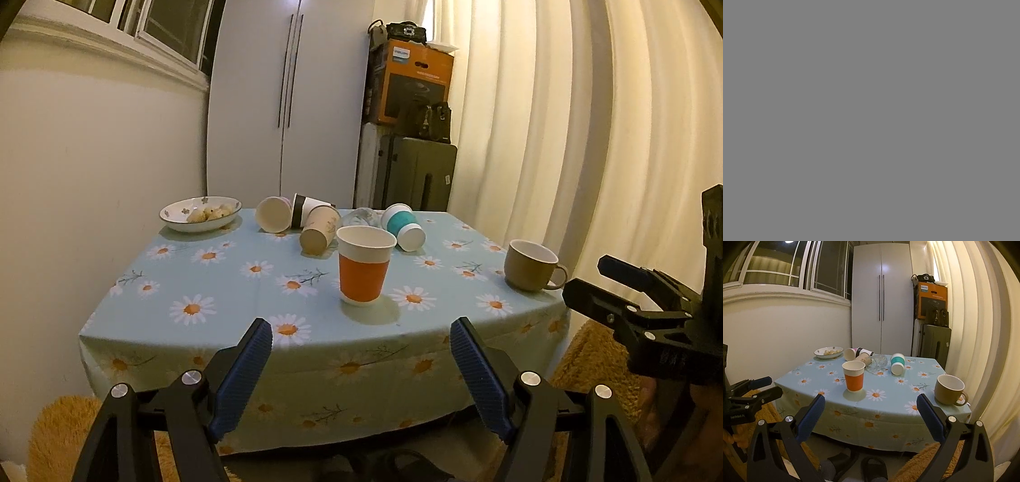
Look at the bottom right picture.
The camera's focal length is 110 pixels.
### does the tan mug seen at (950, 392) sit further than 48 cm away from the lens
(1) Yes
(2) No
(2) No

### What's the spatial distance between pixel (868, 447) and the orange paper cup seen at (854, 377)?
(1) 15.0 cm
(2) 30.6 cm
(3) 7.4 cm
(2) 30.6 cm

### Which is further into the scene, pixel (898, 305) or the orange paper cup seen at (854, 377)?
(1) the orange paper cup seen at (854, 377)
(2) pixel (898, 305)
(2) pixel (898, 305)

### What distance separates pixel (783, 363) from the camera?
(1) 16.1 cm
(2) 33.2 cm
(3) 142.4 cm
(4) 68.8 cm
(4) 68.8 cm

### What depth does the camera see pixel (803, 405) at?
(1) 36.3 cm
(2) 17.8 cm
(1) 36.3 cm

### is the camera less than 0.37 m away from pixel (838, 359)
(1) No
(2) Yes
(1) No

